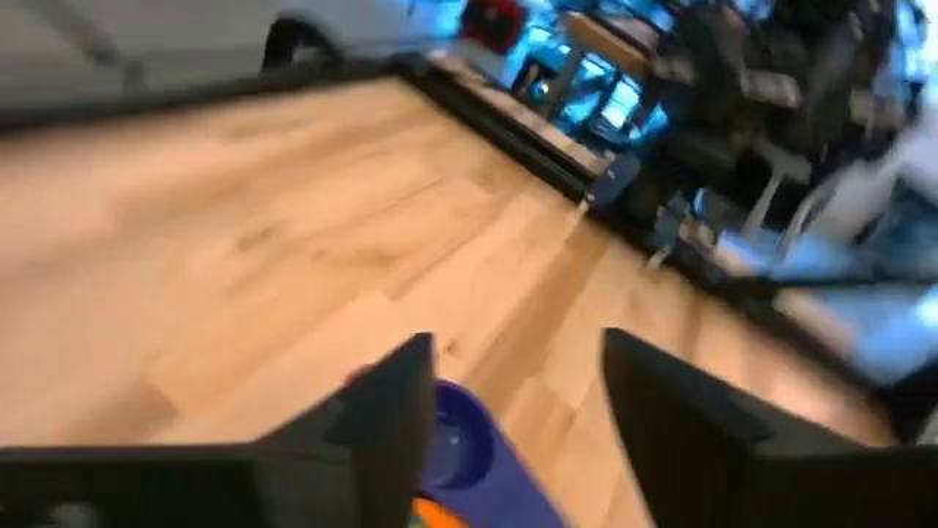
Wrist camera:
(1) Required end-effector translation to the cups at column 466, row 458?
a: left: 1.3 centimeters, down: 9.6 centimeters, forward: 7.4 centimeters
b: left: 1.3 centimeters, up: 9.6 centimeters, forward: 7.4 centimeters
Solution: a
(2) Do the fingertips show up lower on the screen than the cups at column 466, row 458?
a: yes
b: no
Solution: b
